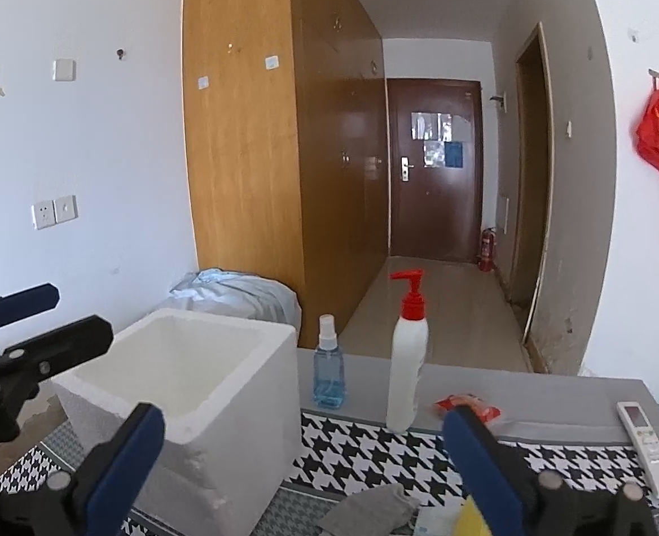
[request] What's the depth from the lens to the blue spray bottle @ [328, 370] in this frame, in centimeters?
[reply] 43 cm
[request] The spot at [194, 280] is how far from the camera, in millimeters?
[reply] 1607 mm
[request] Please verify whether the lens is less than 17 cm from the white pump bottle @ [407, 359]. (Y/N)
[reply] N
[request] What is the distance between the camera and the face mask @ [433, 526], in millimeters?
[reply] 245 mm
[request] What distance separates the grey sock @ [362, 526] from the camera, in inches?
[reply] 9 in
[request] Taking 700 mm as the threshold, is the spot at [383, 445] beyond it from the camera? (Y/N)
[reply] N
